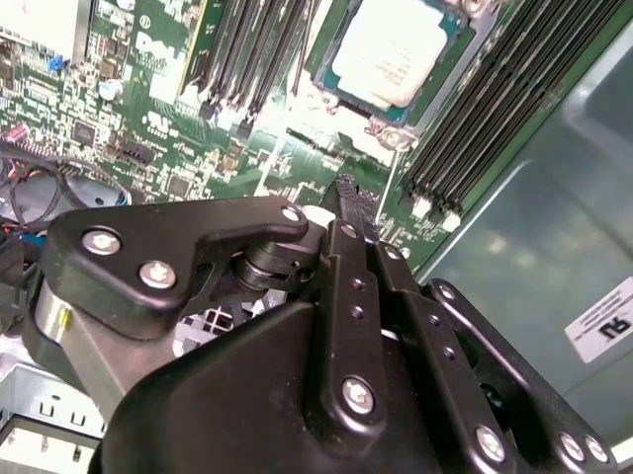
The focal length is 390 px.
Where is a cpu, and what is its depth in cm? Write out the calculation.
Pixel: (391, 54)
Endpoints: (349, 28), (429, 71)
Span in pixels = √((429 − 349)² + (71 − 28)²) = 91 px
Physical span ≈ 4.3 cm
Distance from the camera = focal length × physical span / span in pixels = 390 × 4.3 / 91 = 18.4 cm
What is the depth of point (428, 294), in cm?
11.7
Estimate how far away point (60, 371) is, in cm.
7.9
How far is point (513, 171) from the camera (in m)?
0.213
